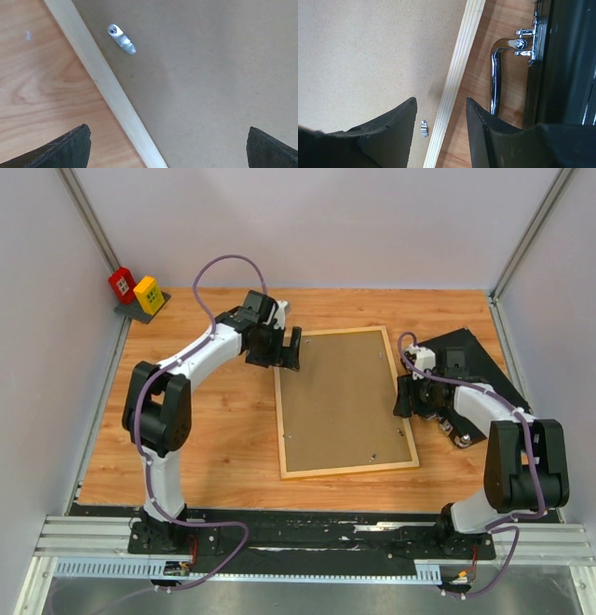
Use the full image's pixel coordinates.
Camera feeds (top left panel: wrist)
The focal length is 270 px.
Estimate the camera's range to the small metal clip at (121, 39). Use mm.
201
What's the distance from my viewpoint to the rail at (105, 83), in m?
0.211
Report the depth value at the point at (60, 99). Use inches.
8.2
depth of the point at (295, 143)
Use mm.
269
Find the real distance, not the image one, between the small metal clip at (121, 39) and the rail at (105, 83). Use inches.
1.4
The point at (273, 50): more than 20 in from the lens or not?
Nope
